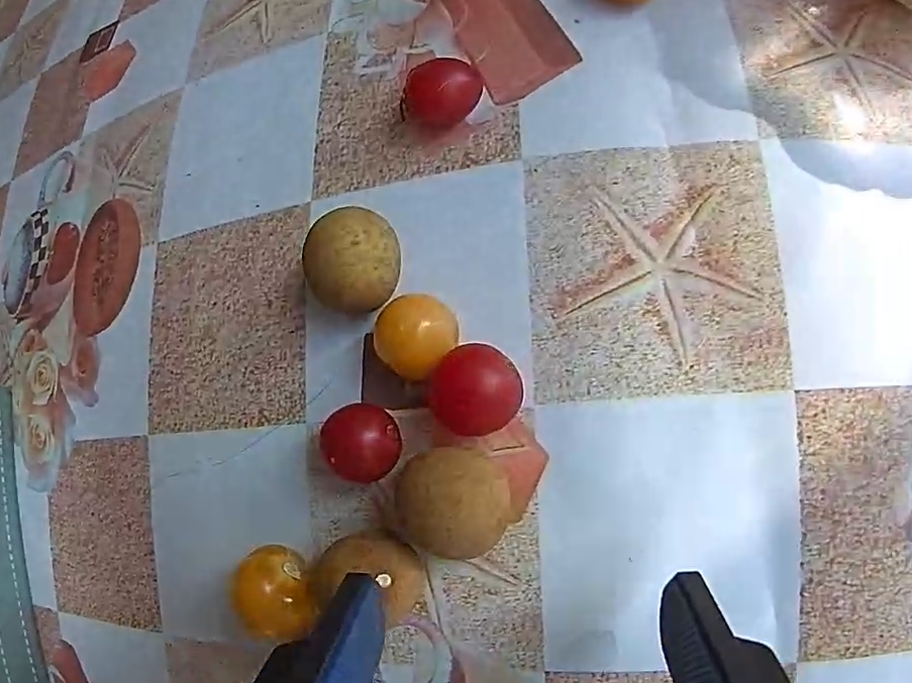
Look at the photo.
1. How much jaw opening does the yellow tomato at (414, 332) require?
~2 centimeters
2. How far away from the viewer does the tan round fruit at (453, 500) sit?
~13 centimeters
3. Checking: how far is the tan round fruit at (453, 500) from the yellow tomato at (414, 332)?
~4 centimeters
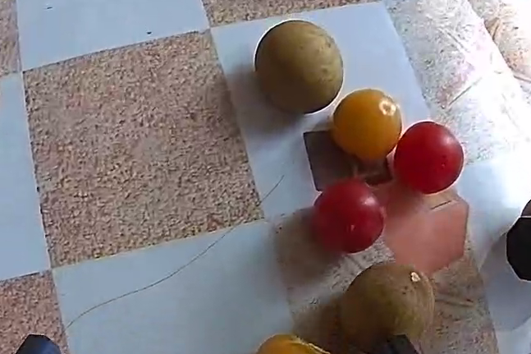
4. How far away from the viewer does the tan round fruit at (300, 63) sit?
~13 centimeters
5. Checking: how far is the red tomato at (428, 156) from the tan round fruit at (300, 63)?
~4 centimeters
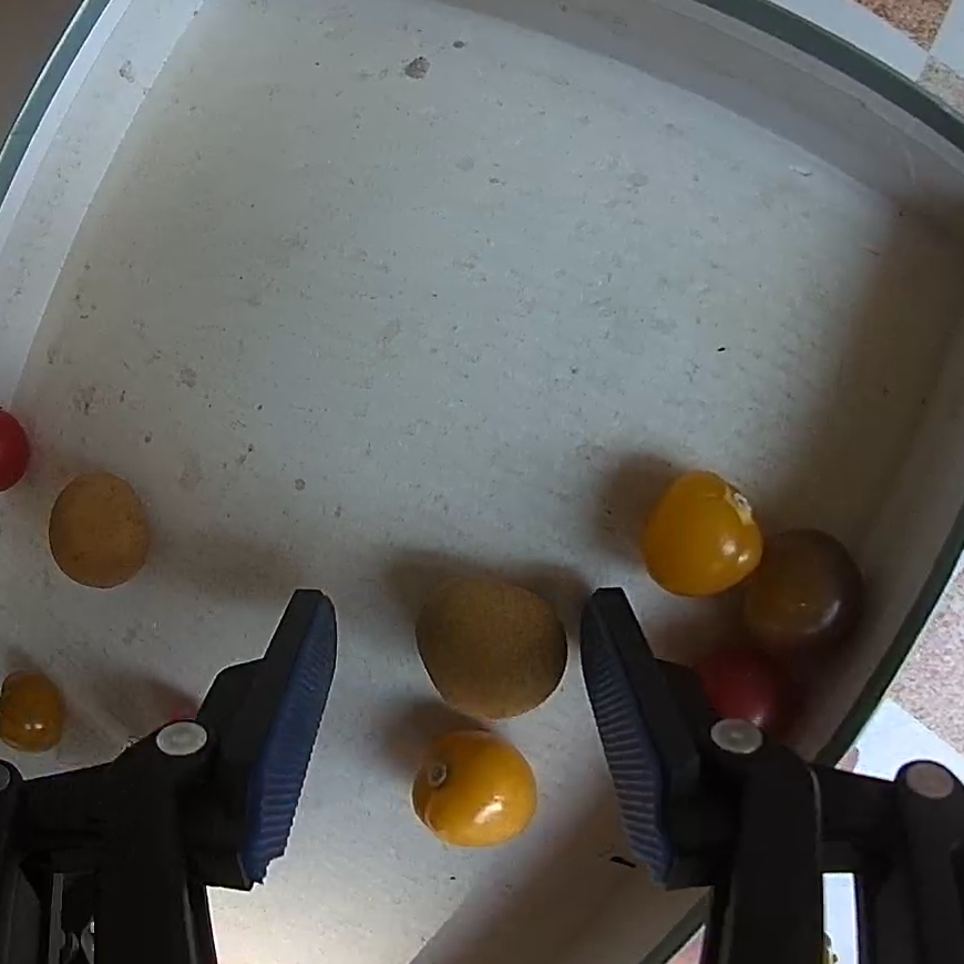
6. How far away from the viewer does the yellow tomato at (703, 539) sit?
~11 centimeters
7. Checking: how far is the white shallow tray at (389, 228) from the yellow tomato at (703, 539)?
~9 centimeters
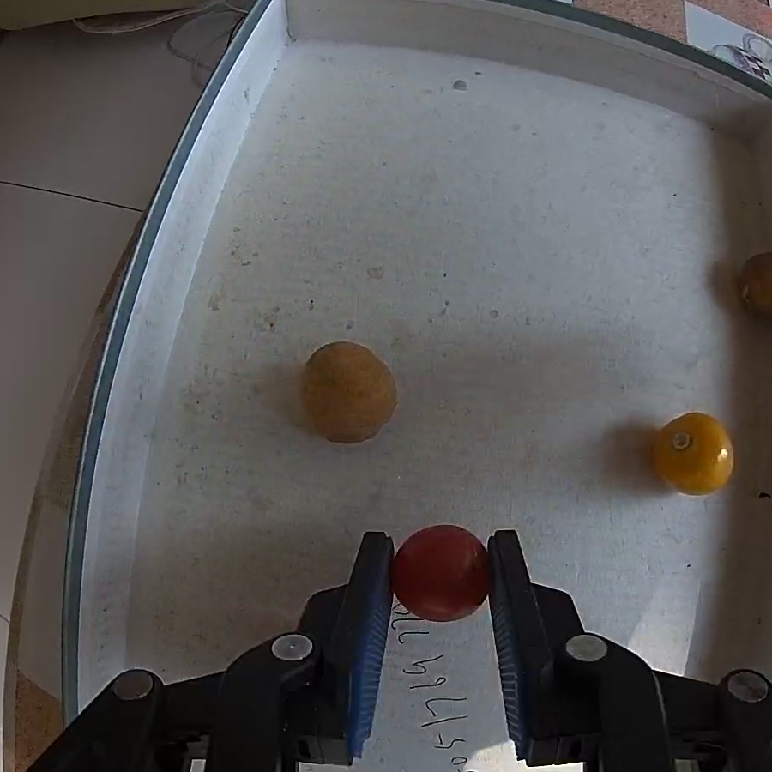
8. How far away from the viewer does the pale round fruit at (347, 384) sit?
~13 centimeters
9. Checking: how far is the pale round fruit at (347, 384) from the red cherry tomato at (443, 577)?
~5 centimeters
